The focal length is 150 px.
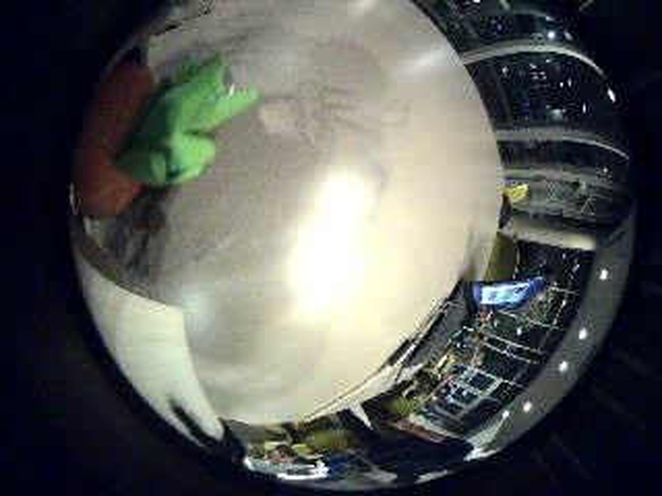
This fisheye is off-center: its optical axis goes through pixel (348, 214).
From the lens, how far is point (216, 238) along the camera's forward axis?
0.077m

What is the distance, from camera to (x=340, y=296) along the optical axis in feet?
0.432

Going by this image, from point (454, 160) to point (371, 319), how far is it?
10.50 inches

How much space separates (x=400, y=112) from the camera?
146mm

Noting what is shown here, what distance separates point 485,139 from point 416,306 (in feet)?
1.599

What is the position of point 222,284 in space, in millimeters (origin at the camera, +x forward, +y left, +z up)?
(79, 88, -52)

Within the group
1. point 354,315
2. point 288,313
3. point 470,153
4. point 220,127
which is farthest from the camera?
point 470,153

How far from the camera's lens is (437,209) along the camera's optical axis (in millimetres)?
205

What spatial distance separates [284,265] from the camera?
102 mm

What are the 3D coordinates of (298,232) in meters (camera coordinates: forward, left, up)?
(0.106, 0.037, -0.018)

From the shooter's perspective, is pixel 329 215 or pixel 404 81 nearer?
pixel 329 215

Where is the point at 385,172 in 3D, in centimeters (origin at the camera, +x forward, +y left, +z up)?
(14.3, -3.3, 3.3)

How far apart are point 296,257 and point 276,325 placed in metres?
0.066

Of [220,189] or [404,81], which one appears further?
[404,81]

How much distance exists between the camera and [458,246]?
27.6cm

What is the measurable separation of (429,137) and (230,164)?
0.212 m

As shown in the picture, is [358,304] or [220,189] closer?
[220,189]

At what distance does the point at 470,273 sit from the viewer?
15.34 inches

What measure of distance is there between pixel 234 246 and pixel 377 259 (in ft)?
0.410

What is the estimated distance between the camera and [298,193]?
10.3cm

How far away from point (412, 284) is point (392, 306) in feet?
0.144

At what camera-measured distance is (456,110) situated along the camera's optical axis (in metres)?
0.223

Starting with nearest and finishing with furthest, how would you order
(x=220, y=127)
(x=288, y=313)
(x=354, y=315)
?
(x=220, y=127)
(x=288, y=313)
(x=354, y=315)
